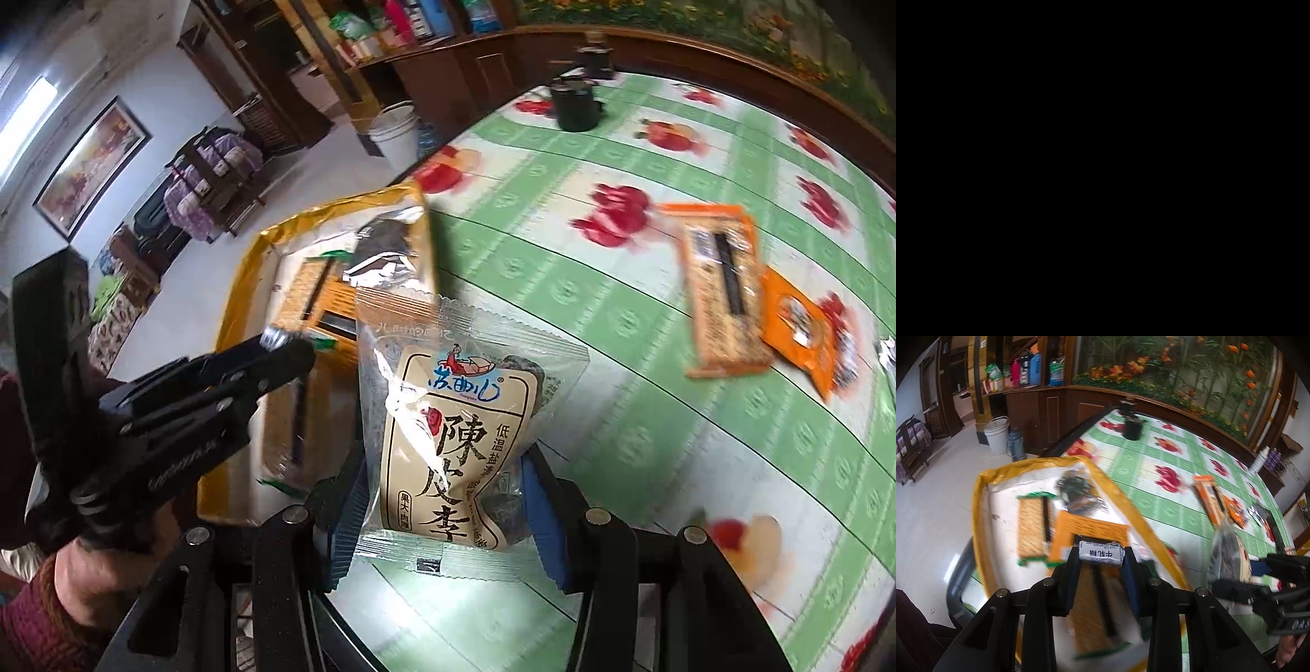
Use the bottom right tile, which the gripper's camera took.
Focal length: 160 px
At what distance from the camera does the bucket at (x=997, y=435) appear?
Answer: 131.8 centimeters
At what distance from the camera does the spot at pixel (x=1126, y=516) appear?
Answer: 22.5 centimeters
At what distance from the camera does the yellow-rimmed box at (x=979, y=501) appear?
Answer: 15.3 centimeters
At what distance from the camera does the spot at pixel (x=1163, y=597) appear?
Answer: 6.6 centimeters
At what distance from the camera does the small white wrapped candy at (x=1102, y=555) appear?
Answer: 10.9 centimeters
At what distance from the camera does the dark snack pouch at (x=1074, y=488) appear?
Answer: 23.0 centimeters
